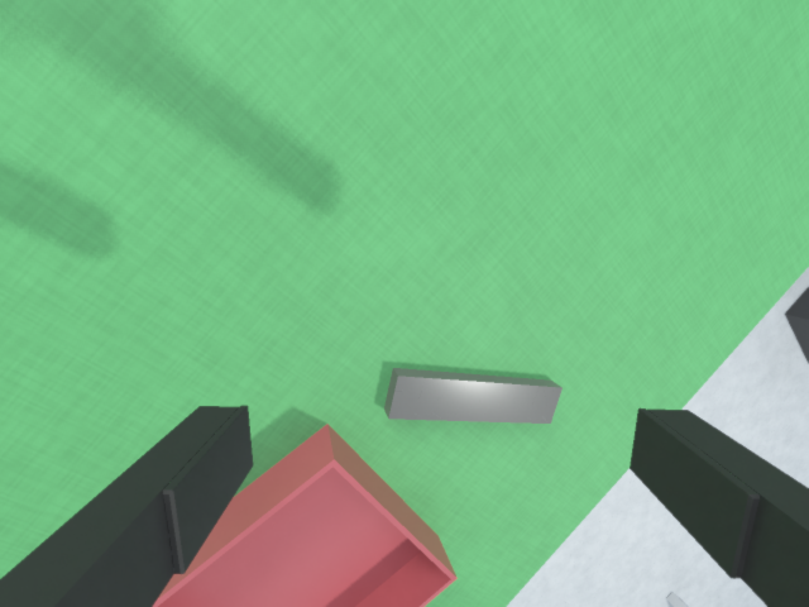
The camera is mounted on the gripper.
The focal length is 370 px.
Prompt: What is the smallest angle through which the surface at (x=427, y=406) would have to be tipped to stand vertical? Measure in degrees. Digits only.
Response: 90

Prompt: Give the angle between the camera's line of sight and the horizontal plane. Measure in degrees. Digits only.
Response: 67

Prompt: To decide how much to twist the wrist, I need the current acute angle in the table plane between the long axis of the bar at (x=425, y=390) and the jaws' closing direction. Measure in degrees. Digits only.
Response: 12

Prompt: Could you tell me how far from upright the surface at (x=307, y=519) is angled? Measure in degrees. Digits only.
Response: 90

